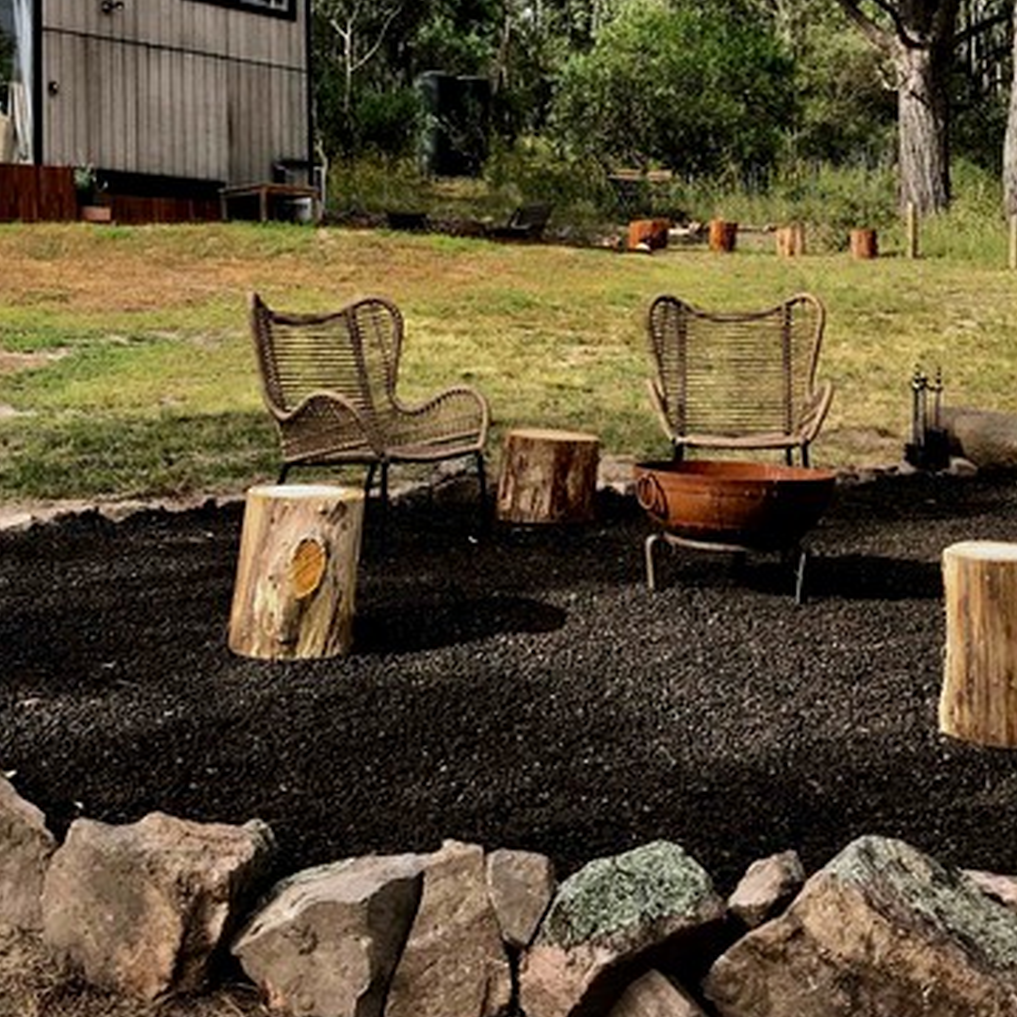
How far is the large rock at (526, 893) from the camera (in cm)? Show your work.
Edges: (504, 848), (522, 949)
Physical span ≈ 16.4 cm
Span in pixels = sqrt((522 - 504)^2 + (949 - 848)^2) = 103 px
Focal length ≈ 1400 px
Depth = focal length * physical span / span in pixels = 1400 * 16.4 / 103 = 222.9 cm
